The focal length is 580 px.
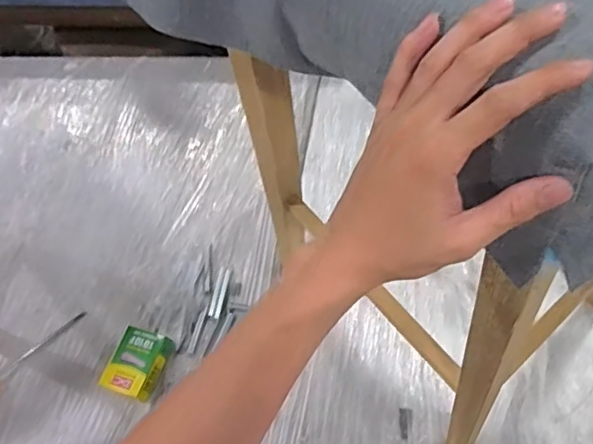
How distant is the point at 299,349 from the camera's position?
0.34 m

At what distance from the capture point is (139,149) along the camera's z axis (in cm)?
129.9

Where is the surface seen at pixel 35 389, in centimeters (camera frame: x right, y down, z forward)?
(-44.0, 29.3, 100.7)

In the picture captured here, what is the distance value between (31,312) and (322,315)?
92.0 cm

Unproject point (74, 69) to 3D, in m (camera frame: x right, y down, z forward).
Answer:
(-0.520, -0.349, 1.511)

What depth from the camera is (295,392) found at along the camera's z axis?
912 millimetres

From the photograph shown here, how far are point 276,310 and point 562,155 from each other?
0.17 meters

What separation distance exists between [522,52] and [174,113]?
43.43 inches

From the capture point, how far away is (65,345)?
3.429 ft

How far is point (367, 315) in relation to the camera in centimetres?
97.8

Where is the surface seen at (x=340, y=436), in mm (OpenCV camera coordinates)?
(70, 336, 865)

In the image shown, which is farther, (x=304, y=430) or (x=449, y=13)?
(x=304, y=430)

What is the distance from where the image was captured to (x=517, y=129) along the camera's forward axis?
1.005 feet

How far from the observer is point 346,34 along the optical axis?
38.0 cm

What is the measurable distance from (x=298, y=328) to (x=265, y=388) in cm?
4.0

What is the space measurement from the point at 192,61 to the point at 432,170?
1.24 metres

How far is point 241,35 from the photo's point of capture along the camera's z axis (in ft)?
1.62

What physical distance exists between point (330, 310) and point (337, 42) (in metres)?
0.18

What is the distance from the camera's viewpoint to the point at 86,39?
1694 mm
